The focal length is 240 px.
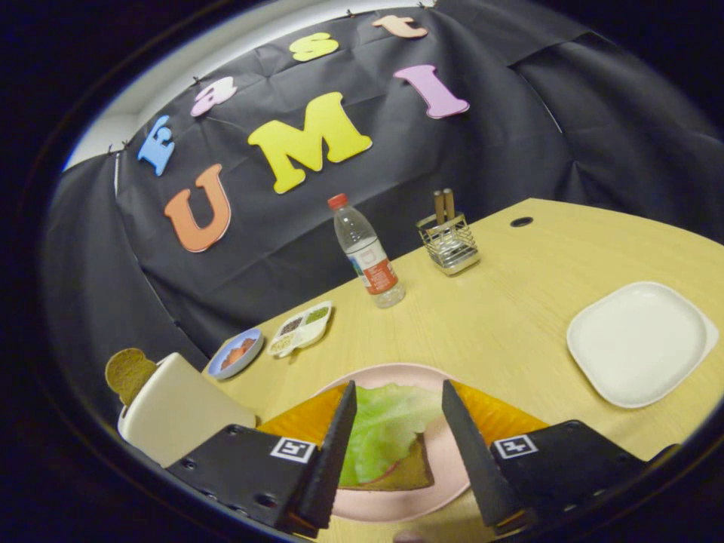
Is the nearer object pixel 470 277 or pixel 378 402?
pixel 378 402

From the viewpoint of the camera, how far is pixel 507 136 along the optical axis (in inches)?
24.20

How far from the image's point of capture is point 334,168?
714 millimetres

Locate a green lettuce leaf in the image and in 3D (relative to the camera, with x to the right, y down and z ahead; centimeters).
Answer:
(387, 428), at (1.3, 14.8, 15.9)

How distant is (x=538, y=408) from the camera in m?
0.124

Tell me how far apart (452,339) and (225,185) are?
2.890 ft

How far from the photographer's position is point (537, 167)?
0.634 meters

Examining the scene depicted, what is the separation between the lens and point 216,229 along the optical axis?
759mm

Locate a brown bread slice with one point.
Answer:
[129,373]

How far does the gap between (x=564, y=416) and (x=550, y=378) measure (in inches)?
1.91

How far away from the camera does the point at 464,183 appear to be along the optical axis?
0.716 m

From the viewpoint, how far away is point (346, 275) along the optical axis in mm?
817

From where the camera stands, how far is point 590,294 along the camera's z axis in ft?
0.610

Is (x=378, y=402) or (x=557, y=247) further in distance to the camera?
(x=557, y=247)

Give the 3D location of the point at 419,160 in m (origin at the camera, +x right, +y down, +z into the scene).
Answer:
(0.170, -0.415, 0.693)

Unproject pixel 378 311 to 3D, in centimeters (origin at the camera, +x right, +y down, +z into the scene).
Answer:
(3.0, 8.5, 44.2)

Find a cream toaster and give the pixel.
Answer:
[176, 411]

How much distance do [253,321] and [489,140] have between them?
3.766 feet

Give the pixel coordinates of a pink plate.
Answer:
(398, 504)

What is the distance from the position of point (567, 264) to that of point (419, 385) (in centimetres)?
28.6

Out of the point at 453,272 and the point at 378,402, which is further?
the point at 453,272

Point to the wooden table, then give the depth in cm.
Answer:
[511, 302], 26.7 cm

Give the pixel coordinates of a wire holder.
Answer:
(449, 242)
